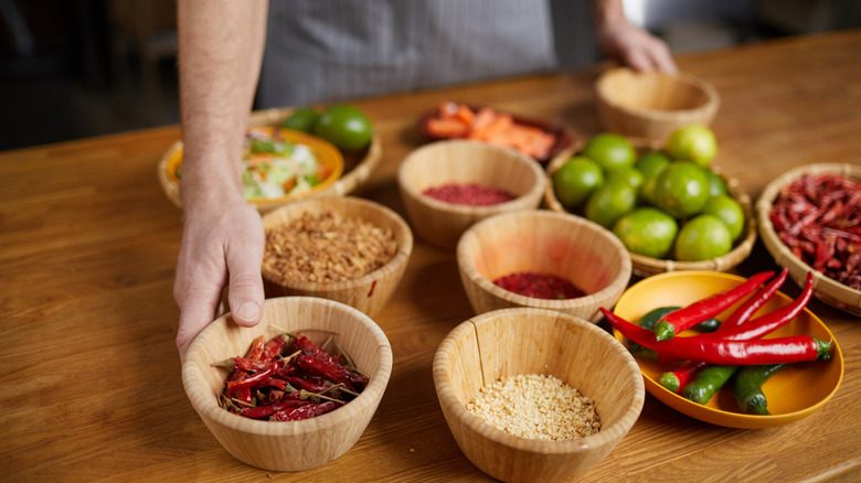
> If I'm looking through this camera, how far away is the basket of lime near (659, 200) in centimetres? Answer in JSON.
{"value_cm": 89.4}
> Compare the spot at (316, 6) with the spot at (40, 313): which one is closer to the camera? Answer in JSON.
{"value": "spot at (40, 313)"}
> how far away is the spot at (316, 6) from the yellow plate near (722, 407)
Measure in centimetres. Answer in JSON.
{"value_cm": 72.1}
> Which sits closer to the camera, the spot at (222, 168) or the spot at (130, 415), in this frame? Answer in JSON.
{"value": "spot at (130, 415)"}
